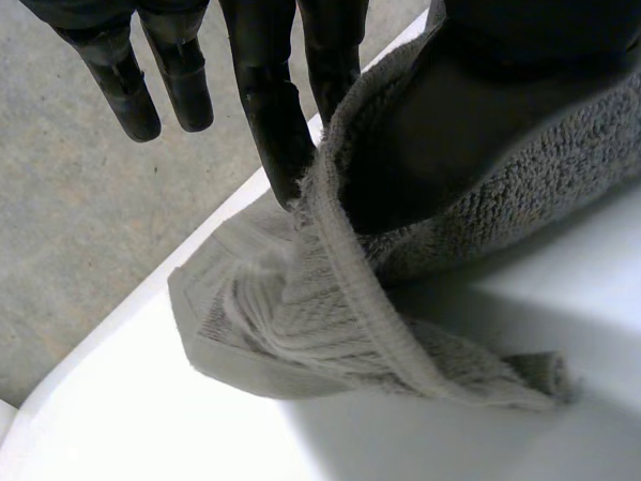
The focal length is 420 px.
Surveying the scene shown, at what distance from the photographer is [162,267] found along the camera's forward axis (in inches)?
23.28

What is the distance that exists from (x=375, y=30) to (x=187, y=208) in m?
0.426

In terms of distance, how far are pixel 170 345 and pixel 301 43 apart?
50.2cm

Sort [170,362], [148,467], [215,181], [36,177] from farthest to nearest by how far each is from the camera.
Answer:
[215,181], [36,177], [170,362], [148,467]

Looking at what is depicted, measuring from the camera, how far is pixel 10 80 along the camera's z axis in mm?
512

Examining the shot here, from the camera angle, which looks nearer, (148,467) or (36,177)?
(148,467)

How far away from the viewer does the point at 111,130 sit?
0.565 metres

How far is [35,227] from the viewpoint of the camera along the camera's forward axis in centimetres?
54.6

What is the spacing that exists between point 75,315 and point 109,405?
292mm

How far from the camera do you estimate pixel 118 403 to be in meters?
0.338

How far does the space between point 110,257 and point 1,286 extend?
134 mm

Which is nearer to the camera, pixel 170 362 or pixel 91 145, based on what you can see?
pixel 170 362

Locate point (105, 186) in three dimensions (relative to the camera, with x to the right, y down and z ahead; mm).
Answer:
(-295, -73, 573)

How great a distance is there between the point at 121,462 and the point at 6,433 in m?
0.342

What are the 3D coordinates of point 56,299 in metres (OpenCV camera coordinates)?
(-0.362, 0.081, 0.569)

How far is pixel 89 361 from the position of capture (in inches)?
18.43

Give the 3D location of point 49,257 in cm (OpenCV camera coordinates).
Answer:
(-36.4, 2.3, 55.8)

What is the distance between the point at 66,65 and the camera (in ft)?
1.750

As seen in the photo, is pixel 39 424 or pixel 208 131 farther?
pixel 208 131

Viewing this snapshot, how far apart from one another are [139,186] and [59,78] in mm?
163

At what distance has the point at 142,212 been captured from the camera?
598mm

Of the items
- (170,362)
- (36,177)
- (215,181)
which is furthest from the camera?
(215,181)

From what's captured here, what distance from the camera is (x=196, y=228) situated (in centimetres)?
62.8
